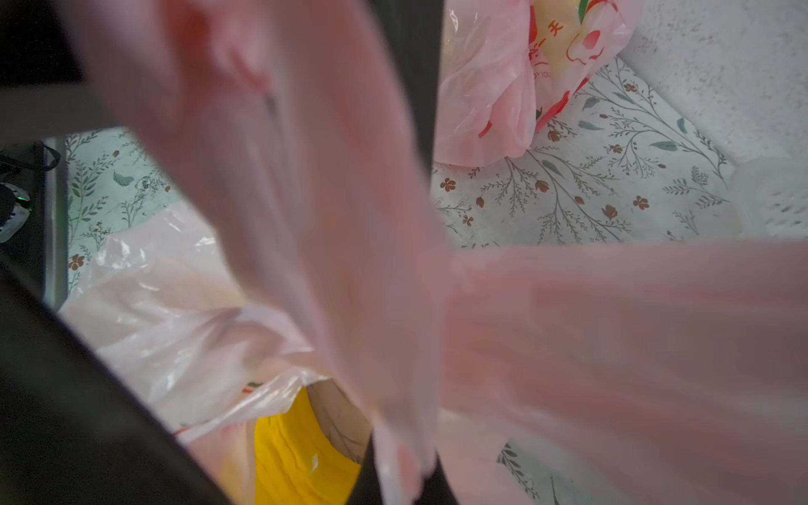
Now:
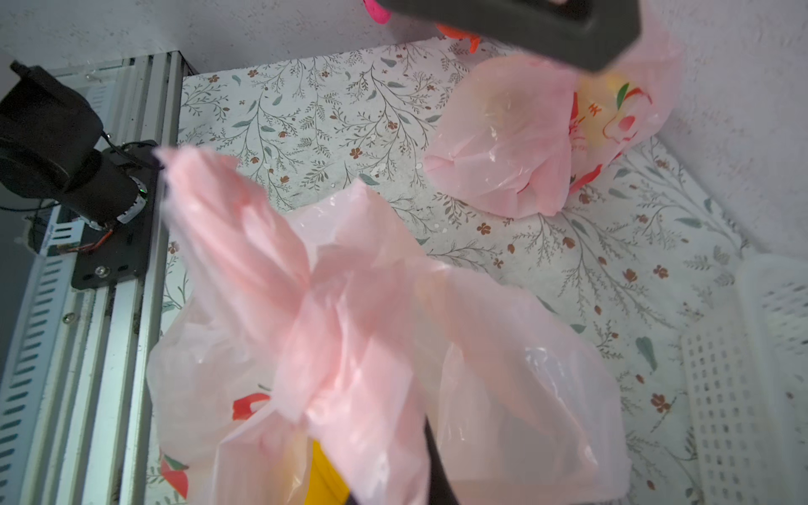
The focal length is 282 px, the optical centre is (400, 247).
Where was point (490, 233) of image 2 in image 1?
[456, 188]
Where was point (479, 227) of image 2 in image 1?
[442, 184]
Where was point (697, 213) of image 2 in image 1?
[671, 135]
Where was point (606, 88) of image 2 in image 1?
[566, 2]
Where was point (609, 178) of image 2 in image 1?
[577, 110]
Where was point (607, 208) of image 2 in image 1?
[578, 142]
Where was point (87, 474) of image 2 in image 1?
out of view
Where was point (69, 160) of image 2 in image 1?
out of view
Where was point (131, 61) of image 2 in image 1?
out of view
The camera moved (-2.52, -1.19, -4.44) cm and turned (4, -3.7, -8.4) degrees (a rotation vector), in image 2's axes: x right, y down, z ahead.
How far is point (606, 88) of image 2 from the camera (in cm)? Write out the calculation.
In image 1: (566, 2)
Lens distortion: small, but non-square pixels can throw off triangulation
Depth by eye ≈ 33.5 cm
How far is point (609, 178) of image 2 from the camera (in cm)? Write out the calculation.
In image 1: (577, 110)
Lens distortion: small, but non-square pixels can throw off triangulation
Depth by eye ≈ 40.5 cm
